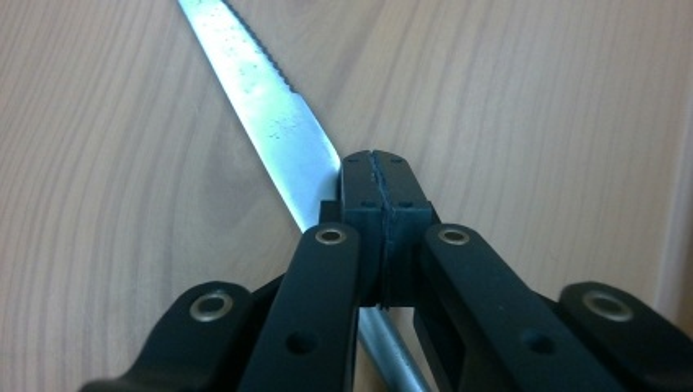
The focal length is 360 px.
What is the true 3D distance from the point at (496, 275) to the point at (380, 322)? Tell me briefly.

About 4.2 centimeters.

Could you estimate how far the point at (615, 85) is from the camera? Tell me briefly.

About 11.7 centimeters.

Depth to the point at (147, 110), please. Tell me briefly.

I'd say 11.2 centimeters.

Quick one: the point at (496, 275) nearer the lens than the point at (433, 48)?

yes

